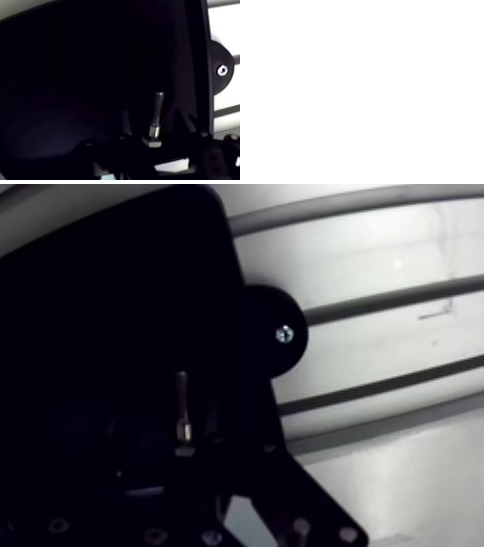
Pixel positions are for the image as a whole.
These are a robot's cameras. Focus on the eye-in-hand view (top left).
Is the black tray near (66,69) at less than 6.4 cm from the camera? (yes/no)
No

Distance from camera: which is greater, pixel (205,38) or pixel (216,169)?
pixel (205,38)

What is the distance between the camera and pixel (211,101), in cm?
17.4

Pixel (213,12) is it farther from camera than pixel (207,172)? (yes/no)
Yes

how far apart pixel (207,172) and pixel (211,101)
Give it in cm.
8.8

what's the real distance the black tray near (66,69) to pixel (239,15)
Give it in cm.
13.0

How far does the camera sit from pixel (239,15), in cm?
15.6

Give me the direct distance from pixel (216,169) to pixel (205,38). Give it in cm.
8.6

